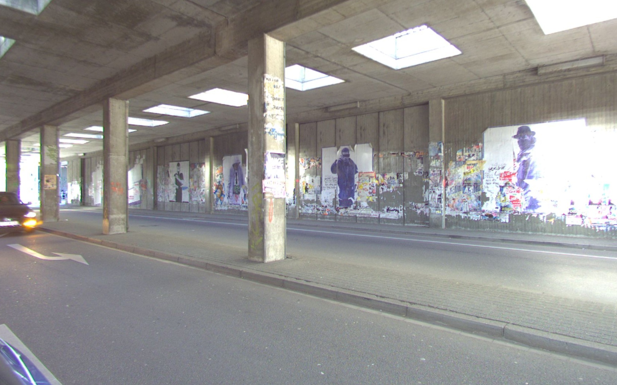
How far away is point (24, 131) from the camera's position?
18.2 m

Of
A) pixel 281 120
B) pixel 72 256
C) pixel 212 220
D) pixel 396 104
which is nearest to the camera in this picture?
pixel 281 120

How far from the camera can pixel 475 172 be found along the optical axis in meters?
12.2

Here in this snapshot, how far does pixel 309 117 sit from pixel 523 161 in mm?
8966

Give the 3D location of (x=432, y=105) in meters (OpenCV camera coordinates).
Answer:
(4.39, -3.01, 12.94)

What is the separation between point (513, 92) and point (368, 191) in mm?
6194

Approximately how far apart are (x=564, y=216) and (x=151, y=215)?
22530 millimetres

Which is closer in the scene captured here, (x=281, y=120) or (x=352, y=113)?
(x=281, y=120)

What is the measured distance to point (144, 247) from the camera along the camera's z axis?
891 cm

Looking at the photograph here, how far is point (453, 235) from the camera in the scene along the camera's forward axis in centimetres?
1152

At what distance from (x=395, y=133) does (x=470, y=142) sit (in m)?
2.89

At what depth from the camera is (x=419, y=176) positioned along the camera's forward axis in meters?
13.6

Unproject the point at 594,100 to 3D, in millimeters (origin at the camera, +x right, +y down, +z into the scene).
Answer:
(7961, -2499, 10045)

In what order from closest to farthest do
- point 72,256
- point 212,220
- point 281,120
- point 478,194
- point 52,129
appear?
point 281,120
point 72,256
point 478,194
point 52,129
point 212,220

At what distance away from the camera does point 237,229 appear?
14.3 metres

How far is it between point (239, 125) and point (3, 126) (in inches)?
477

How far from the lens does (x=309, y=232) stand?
518 inches

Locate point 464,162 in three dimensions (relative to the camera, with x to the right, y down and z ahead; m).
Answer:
(5.32, -1.01, 12.39)

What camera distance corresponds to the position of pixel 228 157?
21.3m

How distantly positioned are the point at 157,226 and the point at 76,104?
217 inches

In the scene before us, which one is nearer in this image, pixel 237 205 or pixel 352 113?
pixel 352 113

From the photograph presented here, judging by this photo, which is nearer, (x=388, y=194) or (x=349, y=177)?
(x=388, y=194)

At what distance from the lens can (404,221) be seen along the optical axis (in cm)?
1399
